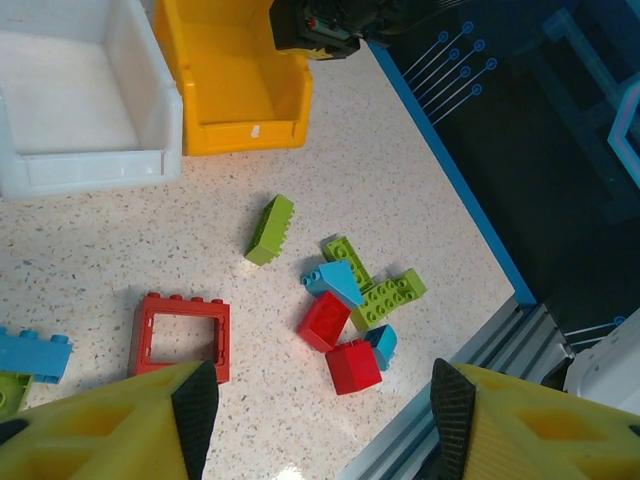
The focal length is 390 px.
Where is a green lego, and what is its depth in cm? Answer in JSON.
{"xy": [265, 247], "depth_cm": 34.5}
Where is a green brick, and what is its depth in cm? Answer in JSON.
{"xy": [383, 299], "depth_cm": 41.4}
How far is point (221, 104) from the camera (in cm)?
40.8
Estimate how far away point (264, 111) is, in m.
0.427
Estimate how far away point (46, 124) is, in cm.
30.9
